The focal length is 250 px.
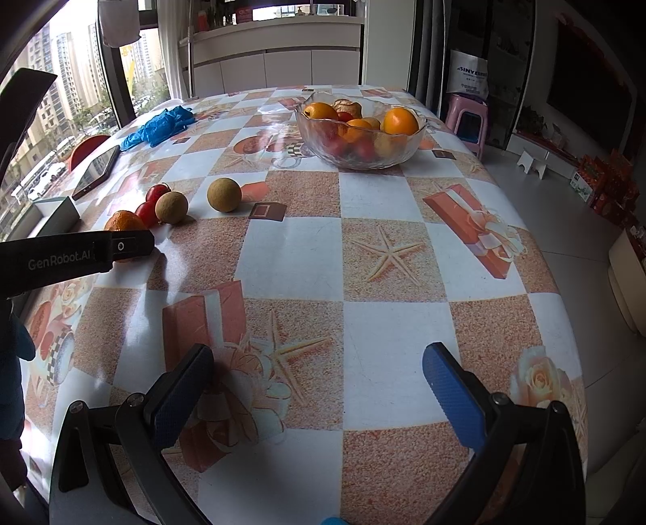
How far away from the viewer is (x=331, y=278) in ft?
0.460

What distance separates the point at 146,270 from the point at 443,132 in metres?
0.385

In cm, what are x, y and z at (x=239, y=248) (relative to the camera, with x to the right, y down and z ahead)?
(-5.0, -1.8, 15.4)

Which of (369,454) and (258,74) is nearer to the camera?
(369,454)

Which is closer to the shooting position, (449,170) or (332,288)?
(332,288)

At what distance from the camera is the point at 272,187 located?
193 mm

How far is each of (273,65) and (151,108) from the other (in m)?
0.860

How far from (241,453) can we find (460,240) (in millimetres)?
186

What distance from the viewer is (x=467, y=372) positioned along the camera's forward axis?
7.9 cm

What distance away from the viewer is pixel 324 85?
46.4cm

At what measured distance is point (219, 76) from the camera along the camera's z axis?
1.105 metres

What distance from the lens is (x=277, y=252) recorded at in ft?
0.499

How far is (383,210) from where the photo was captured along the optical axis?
176 millimetres

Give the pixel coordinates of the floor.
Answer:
(565, 225)

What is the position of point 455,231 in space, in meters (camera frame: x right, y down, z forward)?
(0.102, -0.033, 0.162)

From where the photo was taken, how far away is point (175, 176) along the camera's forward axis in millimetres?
220

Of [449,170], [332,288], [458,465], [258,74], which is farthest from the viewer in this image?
[258,74]

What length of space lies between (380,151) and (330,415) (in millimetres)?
187
